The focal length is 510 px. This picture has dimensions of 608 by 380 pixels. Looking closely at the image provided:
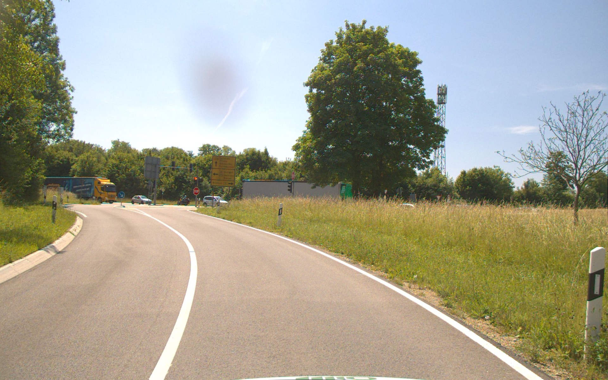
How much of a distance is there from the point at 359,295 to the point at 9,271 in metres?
6.26

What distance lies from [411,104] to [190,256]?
3504 cm

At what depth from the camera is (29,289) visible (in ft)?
25.7

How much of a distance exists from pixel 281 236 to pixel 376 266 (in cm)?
617

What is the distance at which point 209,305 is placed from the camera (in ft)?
22.5

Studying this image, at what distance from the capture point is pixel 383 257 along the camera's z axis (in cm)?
1113

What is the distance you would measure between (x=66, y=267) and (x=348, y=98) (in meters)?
31.0

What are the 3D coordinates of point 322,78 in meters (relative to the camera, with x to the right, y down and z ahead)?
(1.03, -7.96, 39.30)

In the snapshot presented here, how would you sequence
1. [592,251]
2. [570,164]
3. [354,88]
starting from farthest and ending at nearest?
[354,88], [570,164], [592,251]

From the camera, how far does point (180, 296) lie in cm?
730

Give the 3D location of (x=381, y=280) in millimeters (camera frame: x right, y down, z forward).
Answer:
(1228, 1507, 8685)

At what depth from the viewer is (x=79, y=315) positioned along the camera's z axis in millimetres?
6336

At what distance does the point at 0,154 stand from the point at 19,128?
223 cm

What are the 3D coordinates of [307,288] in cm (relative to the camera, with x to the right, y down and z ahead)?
(-3, 151, 803)

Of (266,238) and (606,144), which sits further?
(606,144)

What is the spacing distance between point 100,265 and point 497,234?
9.15 m

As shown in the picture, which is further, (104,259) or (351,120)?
(351,120)

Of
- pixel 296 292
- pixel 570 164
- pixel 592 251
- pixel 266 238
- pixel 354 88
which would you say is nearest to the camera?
pixel 296 292

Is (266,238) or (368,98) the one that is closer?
(266,238)

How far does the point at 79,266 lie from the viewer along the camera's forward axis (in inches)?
401

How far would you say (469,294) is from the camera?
23.9 ft

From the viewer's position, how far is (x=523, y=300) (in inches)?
275

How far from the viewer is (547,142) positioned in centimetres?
1935
